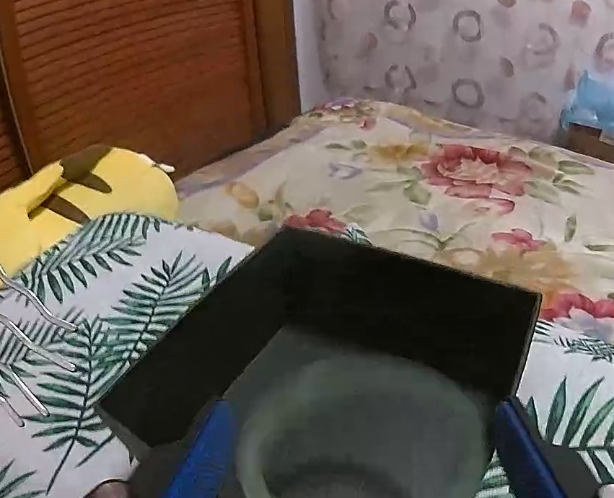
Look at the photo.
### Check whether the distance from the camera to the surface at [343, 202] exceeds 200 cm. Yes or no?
no

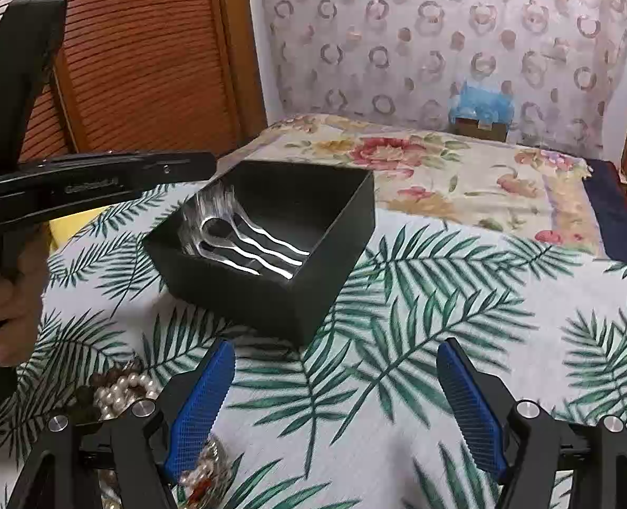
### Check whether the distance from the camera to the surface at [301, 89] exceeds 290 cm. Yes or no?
no

